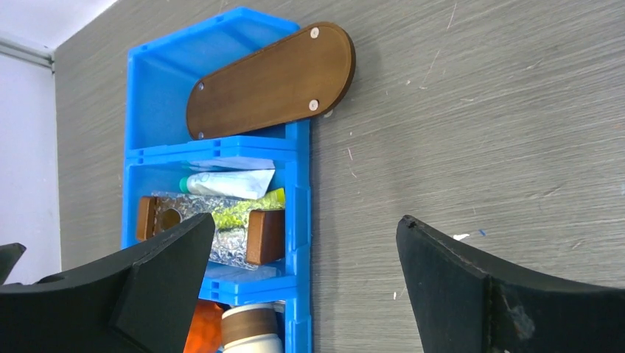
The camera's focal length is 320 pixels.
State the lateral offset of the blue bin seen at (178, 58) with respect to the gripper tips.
17.4 cm left to line up with the blue bin seen at (178, 58).
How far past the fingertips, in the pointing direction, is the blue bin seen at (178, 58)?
32.7 cm ahead.
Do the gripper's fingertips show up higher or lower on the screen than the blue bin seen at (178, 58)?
In the photo, the gripper's fingertips appear lower than the blue bin seen at (178, 58).
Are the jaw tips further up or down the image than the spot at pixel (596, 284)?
In the image, the jaw tips appear further up.
